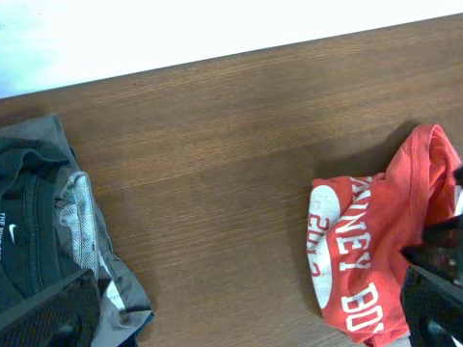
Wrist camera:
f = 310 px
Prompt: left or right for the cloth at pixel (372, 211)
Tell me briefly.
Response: Confirmed: right.

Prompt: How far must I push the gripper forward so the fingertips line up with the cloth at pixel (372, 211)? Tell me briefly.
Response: I'd say 24.1cm.

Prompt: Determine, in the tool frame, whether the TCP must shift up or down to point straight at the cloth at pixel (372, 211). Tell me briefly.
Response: Shift down.

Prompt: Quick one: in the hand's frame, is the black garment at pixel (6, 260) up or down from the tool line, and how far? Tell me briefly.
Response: It's 12.6cm down.

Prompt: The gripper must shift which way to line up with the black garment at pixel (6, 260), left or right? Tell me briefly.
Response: Hmm, left.

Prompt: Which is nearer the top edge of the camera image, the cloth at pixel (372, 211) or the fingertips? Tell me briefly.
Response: The cloth at pixel (372, 211) is nearer the top of the camera image than the fingertips.

